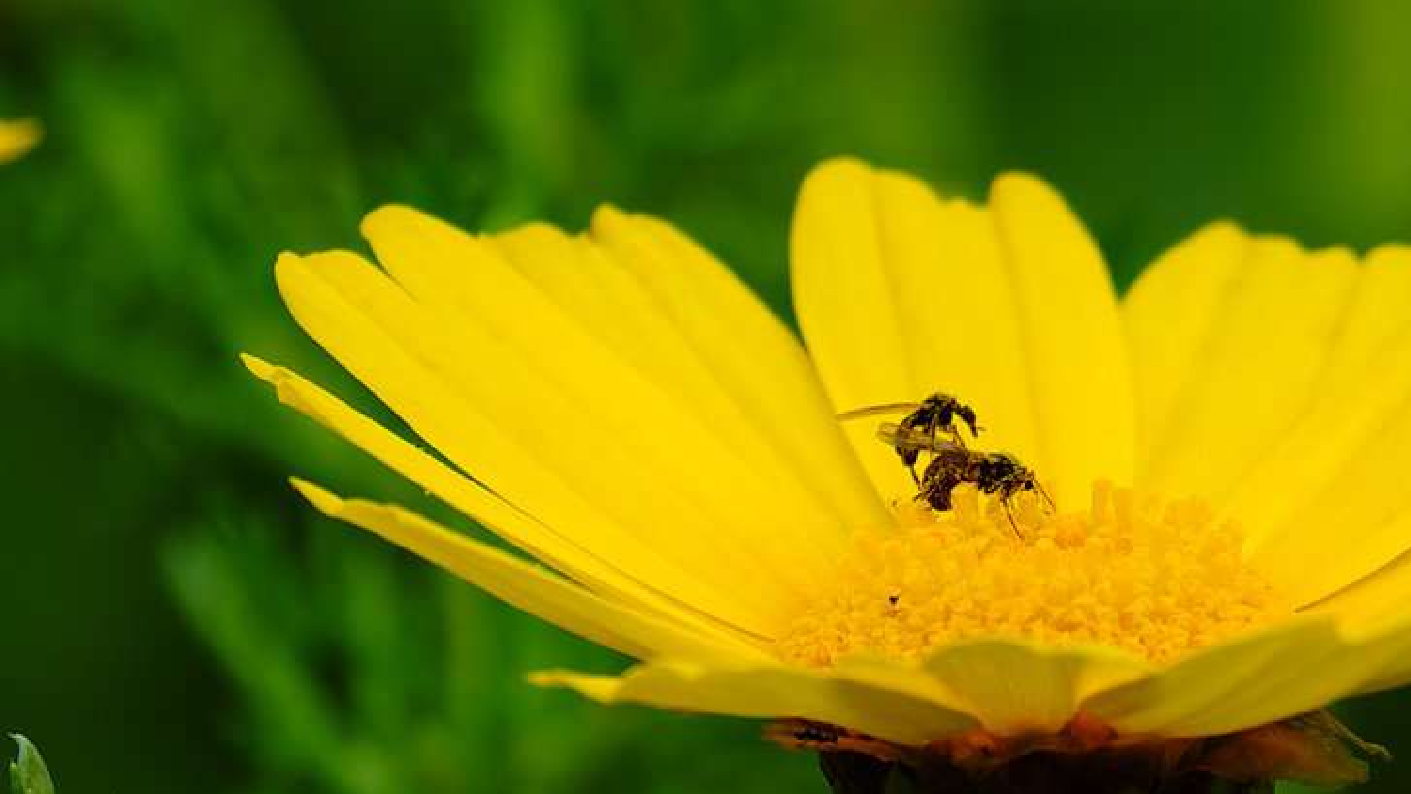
> What's the as-the-crow-flies distance from the pair of insects at column 950, row 453 to the pollen disc at column 1041, row 579 in centimeters?
1 cm.
> Report the depth value at the pollen disc.
1: 25 cm 2: 12 cm
2
